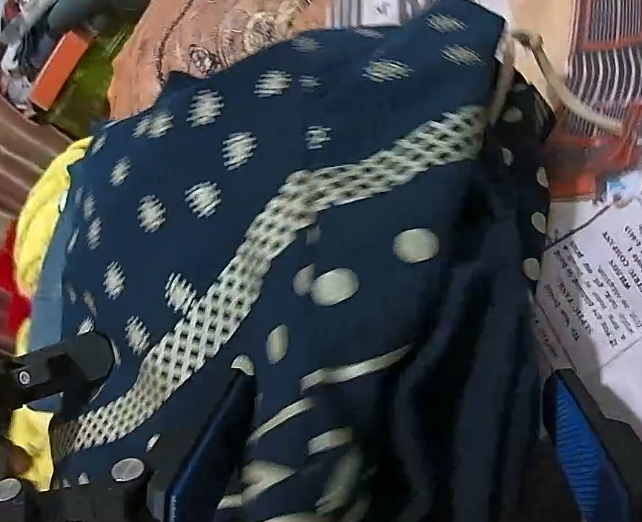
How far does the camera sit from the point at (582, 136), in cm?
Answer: 17.6 centimeters.
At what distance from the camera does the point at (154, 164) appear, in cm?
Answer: 14.6 centimeters.
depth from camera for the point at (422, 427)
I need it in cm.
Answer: 9.7 centimeters.
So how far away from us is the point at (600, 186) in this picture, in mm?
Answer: 145 millimeters.
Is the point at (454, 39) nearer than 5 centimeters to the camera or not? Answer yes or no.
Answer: No.
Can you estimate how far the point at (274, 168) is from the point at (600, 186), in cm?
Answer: 11.7 centimeters.
